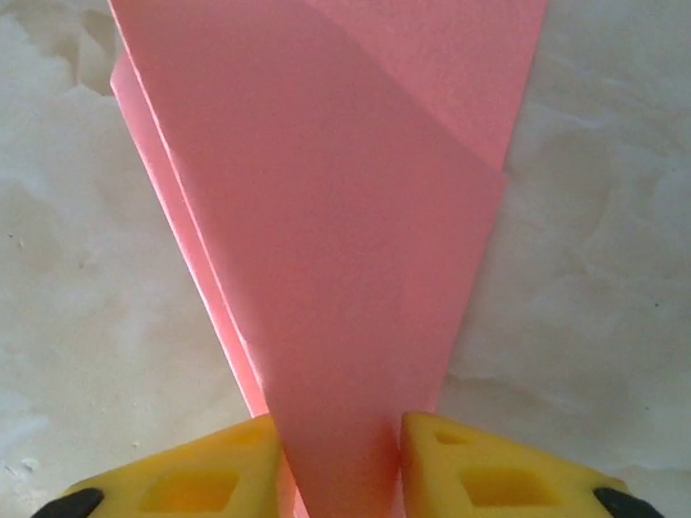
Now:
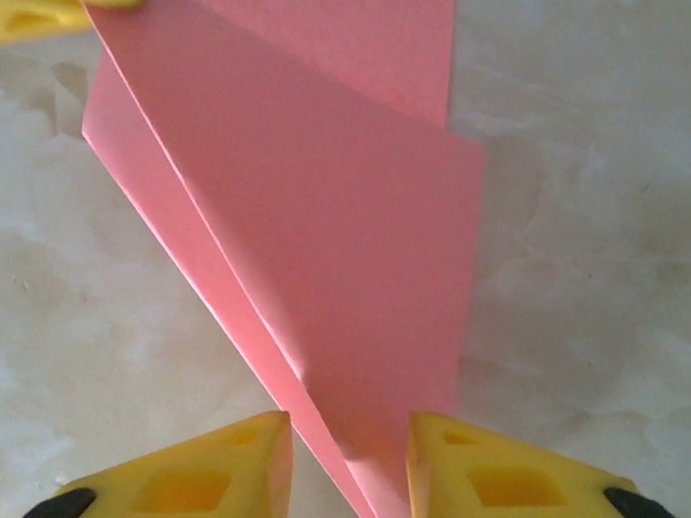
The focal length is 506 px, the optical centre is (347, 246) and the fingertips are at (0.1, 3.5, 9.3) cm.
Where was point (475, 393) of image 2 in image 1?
[508, 425]
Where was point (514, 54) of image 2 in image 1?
[593, 44]
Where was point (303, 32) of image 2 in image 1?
[367, 3]
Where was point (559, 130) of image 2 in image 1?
[636, 133]
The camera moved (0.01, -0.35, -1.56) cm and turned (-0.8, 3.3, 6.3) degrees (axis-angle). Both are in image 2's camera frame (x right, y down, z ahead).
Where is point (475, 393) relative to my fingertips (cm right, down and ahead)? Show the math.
Same point in image 1: (508, 425)
Lens distortion: small
With the camera's turn undone = (508, 425) rotated by (0.8, -3.3, -6.3) degrees = (494, 397)
Disparity in x = 494 - 475 = 19 px
Pixels from centre = 494 - 347 = 147 px
Depth = (focal length * move right - pixels from centre * move ahead) / disparity = (506 * 0.01 - 147 * (-1.56)) / 19 = (5.06 - (-229.32)) / 19 = 234.38 / 19 = 12.3 cm
Right of the camera = (x - centre x) * depth / focal length = (475 - 347) * 12.3 / 506 = 3.1 cm
Down from the camera = (y - centre y) * depth / focal length = (393 - 246) * 12.3 / 506 = 3.6 cm
From the fingertips = (right, down, depth) - fingertips = (3.1, 3.6, 12.3) - (0.1, 3.5, 9.3) = (3.0, 0.1, 3.0) cm
Is that point where the fingertips would close? no
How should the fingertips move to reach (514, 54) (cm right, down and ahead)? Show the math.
Same point in image 1: (593, 44)
Lens distortion: small
With the camera's turn undone = (593, 44) rotated by (0.8, -3.3, -6.3) degrees = (536, 17)
Disparity in y = 17 - 54 = -37 px
Pixels from centre = 17 - 246 = -229 px
Depth = (focal length * move down - pixels from centre * move ahead) / disparity = (506 * (-0.35) - (-229) * (-1.56)) / (-37) = (-177.1 - 357.24) / (-37) = -534.34 / (-37) = 14.4 cm
Right of the camera = (x - centre x) * depth / focal length = (514 - 347) * 14.4 / 506 = 4.8 cm
Down from the camera = (y - centre y) * depth / focal length = (54 - 246) * 14.4 / 506 = -5.5 cm
From the fingertips = (right, down, depth) - fingertips = (4.8, -5.5, 14.4) - (0.1, 3.5, 9.3) = (4.7, -9.0, 5.1) cm
Is that point where the fingertips would close? no
